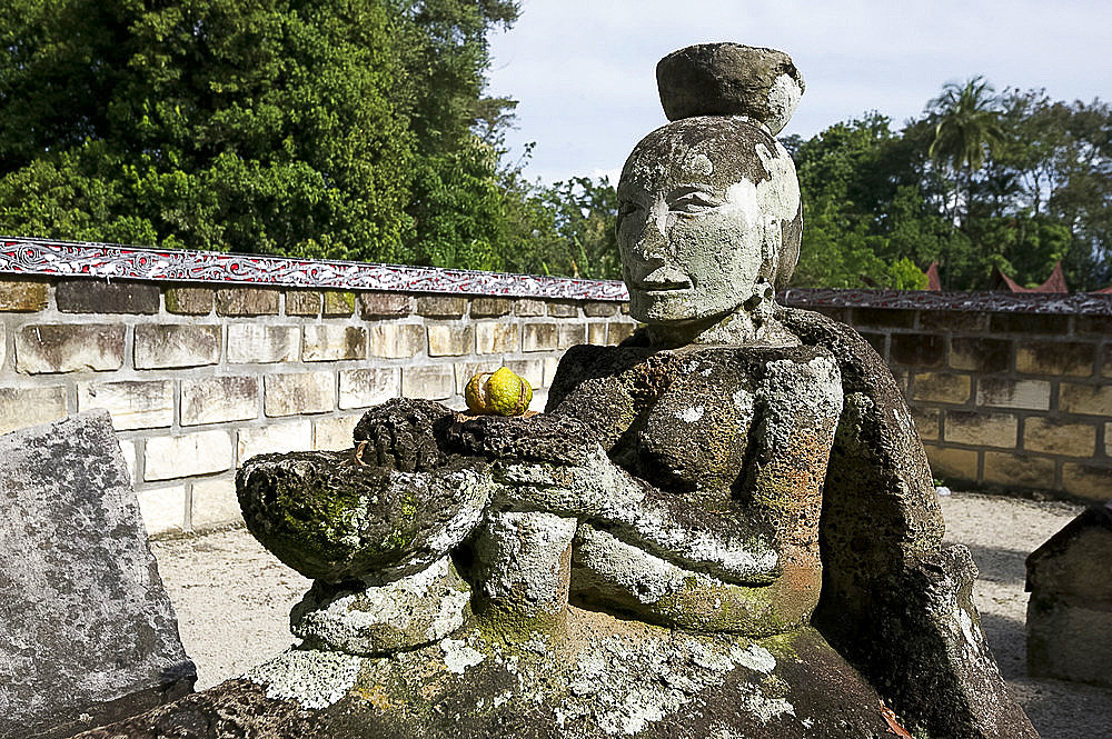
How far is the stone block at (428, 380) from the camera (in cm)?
652.7
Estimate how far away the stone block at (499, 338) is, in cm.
698.0
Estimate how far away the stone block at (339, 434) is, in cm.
603.1
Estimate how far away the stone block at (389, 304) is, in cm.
614.8
